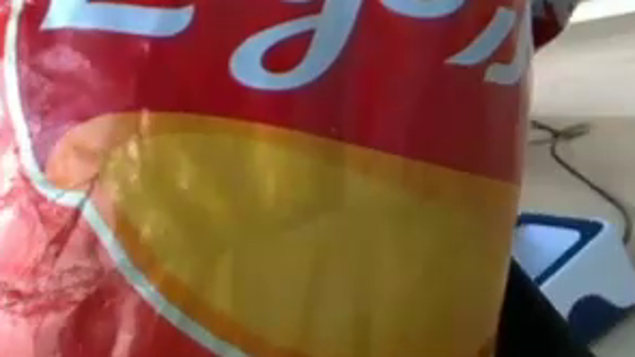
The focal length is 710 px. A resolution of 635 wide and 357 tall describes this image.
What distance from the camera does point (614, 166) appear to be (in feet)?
2.525

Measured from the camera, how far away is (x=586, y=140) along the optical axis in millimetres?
864

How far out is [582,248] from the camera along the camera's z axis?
0.517m

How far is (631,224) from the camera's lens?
0.655 meters

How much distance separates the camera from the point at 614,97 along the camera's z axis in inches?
34.73

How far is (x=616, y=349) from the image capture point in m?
0.510

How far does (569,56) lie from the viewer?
2.976 ft
